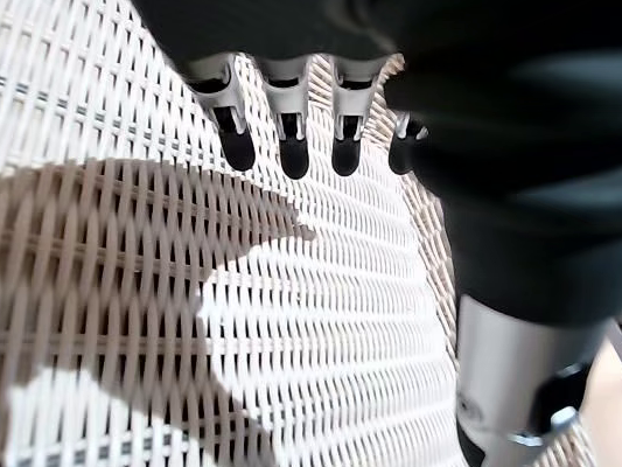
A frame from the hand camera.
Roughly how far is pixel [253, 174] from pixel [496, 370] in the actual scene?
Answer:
distance from pixel [253, 174] to pixel [496, 370] is roughly 15.1 cm
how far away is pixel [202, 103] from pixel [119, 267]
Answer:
A straight line from pixel [119, 267] to pixel [202, 103] would be 6.0 cm long.
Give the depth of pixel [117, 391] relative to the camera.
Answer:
Relative to the camera, pixel [117, 391] sits at a depth of 10.3 cm.
